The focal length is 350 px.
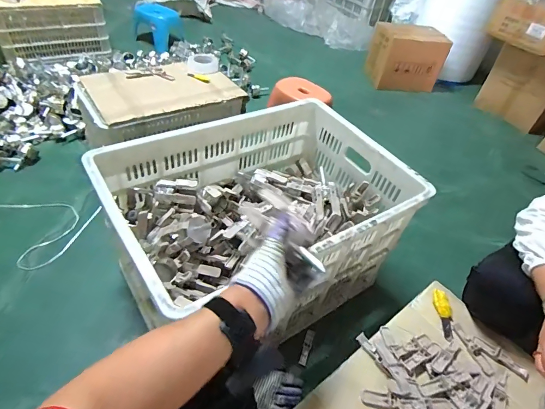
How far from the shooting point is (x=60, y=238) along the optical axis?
1.089 metres

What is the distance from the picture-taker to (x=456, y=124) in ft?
7.051

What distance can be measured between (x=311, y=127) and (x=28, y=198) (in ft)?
3.280

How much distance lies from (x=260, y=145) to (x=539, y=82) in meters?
1.681

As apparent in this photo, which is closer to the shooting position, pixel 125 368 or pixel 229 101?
pixel 125 368

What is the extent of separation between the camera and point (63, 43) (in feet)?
5.972

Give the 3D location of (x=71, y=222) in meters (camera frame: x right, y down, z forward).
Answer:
(-0.653, 0.058, 1.136)

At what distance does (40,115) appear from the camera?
144.2 cm

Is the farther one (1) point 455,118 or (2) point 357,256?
(1) point 455,118

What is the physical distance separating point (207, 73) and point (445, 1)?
1878 mm

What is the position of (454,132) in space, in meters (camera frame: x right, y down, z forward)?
(1.112, -0.438, 2.139)

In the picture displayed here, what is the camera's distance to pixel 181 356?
33.2 centimetres

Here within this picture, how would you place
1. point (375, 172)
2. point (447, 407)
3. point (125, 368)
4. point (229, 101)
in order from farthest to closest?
point (229, 101) > point (375, 172) > point (447, 407) > point (125, 368)

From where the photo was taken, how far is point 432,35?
6.656 ft

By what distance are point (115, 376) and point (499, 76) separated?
2.320 meters

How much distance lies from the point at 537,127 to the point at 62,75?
2.449m

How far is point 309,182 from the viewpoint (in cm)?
109.7

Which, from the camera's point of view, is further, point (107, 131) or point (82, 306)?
point (107, 131)

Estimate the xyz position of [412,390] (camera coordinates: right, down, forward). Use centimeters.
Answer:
(23.6, 31.2, 58.7)

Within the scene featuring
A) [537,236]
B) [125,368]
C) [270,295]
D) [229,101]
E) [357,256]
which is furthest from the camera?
[229,101]

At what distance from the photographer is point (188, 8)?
2539mm

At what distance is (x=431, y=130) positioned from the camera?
7.393 feet

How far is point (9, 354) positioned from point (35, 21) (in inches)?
64.42
